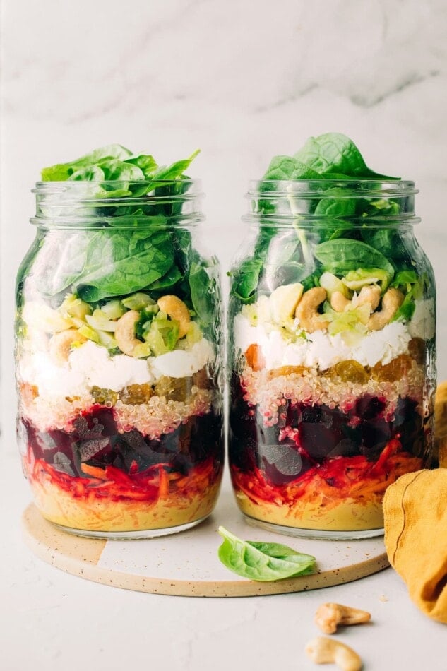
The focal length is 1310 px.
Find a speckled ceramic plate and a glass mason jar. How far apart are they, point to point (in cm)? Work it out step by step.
Speckled ceramic plate: pixel (195, 558), depth ~ 62.8 cm
Glass mason jar: pixel (120, 361), depth ~ 61.4 cm
Offset across the image ~ 10.1 cm
Depth offset = 62.8 - 61.4 = 1.4 cm
Straight-line distance = sqrt(offset across the image**2 + depth offset**2) = sqrt(10.1**2 + 1.4**2) = 10.2 cm
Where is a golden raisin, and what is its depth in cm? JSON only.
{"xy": [392, 369], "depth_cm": 62.4}
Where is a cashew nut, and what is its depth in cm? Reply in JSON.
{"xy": [338, 616], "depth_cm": 57.1}
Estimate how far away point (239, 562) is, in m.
0.615
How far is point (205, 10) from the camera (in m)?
0.767
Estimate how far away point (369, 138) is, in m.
0.778
